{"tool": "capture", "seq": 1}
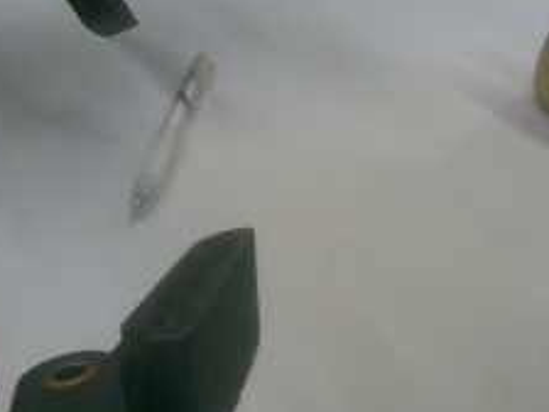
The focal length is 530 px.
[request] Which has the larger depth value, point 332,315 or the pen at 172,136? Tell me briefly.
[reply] The pen at 172,136 sits farther back.
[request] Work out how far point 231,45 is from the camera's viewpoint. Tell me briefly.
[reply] Somewhere near 37.4 cm.
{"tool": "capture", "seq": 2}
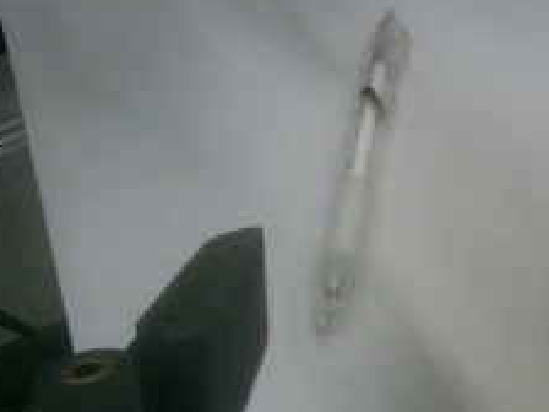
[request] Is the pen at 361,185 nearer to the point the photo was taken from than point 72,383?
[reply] no
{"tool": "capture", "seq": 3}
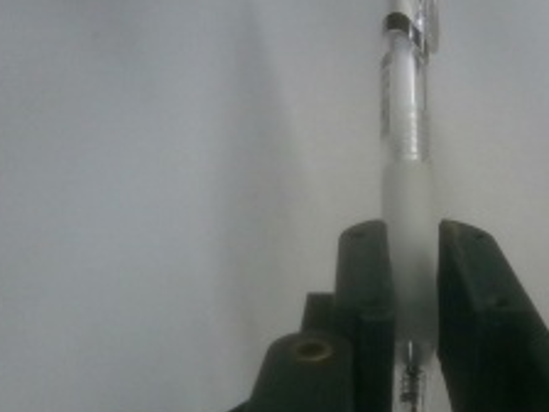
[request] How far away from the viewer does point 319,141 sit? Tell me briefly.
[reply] 20.1 cm from the camera.
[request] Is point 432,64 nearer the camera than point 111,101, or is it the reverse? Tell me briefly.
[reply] Point 111,101 sits closer.
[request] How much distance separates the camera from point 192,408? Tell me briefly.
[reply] Roughly 14.7 cm.
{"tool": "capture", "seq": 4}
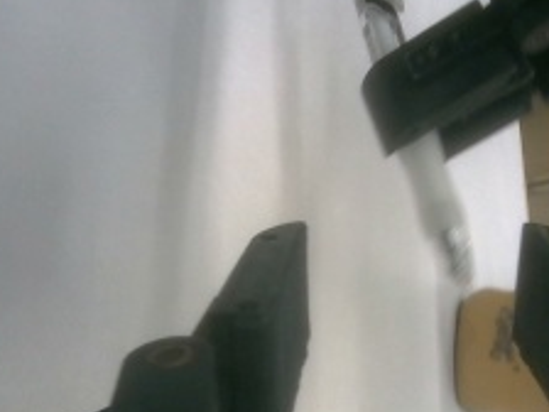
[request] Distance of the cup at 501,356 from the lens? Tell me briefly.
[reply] It's roughly 27.8 cm from the lens.
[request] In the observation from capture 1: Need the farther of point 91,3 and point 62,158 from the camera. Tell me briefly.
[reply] Point 62,158, by depth.
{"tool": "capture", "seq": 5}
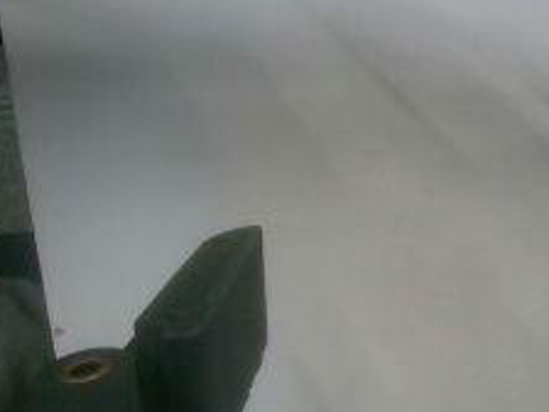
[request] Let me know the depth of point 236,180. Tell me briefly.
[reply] Depth: 23.2 cm.
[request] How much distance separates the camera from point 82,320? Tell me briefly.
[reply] 18.2 cm.
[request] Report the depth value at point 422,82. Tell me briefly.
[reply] Looks like 30.0 cm.
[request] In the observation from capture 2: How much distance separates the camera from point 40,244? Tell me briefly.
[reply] Its depth is about 105.7 cm.
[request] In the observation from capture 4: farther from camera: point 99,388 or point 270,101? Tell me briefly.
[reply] That's point 270,101.
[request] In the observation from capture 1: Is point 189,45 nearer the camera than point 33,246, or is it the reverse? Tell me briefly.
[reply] Point 33,246 is nearer the lens.
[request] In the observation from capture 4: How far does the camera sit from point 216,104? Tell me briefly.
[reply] 19.2 cm.
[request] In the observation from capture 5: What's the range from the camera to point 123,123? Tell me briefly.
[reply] Close to 25.5 cm.
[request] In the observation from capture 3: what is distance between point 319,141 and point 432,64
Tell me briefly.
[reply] My estimate is 7.8 cm.
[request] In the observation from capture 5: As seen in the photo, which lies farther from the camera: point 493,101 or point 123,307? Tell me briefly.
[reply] The farther one is point 493,101.
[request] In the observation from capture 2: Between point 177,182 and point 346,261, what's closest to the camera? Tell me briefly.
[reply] It's point 346,261.
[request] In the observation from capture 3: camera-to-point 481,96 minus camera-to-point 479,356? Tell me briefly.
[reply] Around 16.9 cm deeper.
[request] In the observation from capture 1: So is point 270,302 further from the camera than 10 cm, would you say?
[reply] yes
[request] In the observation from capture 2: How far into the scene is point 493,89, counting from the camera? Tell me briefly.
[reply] Roughly 20.2 cm from the viewpoint.
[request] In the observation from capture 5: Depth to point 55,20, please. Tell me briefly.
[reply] Point 55,20 sits about 31.4 cm away.
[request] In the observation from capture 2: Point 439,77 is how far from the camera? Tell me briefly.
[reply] It's 21.0 cm away.
